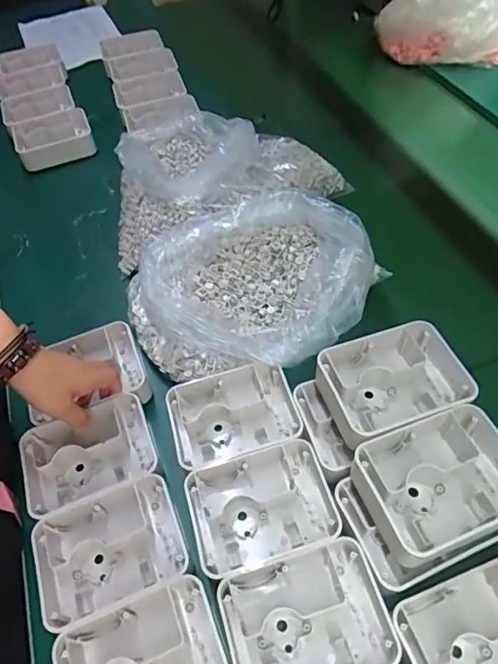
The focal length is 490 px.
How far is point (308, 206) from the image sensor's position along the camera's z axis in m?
0.609

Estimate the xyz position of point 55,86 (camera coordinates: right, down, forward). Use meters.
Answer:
(-0.373, -0.472, 0.948)

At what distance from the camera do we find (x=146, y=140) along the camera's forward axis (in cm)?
81.0

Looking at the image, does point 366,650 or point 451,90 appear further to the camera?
point 451,90

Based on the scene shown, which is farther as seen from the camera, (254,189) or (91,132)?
(91,132)

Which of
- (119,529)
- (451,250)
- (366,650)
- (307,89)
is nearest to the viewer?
(366,650)

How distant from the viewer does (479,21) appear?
825 millimetres

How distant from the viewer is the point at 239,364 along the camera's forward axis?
0.541 meters

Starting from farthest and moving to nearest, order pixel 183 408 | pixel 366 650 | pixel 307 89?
pixel 307 89
pixel 183 408
pixel 366 650

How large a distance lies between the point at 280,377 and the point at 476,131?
642 mm

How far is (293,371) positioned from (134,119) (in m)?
0.577

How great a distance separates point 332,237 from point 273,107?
0.644m

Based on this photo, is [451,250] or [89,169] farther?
[89,169]

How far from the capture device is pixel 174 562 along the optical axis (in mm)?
458

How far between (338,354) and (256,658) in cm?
27.9

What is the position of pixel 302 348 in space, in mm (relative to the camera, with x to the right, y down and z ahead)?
(57, 17, 529)

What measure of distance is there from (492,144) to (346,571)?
0.776 metres

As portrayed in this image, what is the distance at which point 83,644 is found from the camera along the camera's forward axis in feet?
1.370

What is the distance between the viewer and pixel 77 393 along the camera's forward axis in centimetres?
45.9

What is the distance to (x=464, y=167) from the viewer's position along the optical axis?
1.007 meters

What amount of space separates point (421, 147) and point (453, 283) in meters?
0.522

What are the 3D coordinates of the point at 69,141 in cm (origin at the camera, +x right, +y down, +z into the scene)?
(-31.0, -33.0, 85.2)

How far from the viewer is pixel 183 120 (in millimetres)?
815
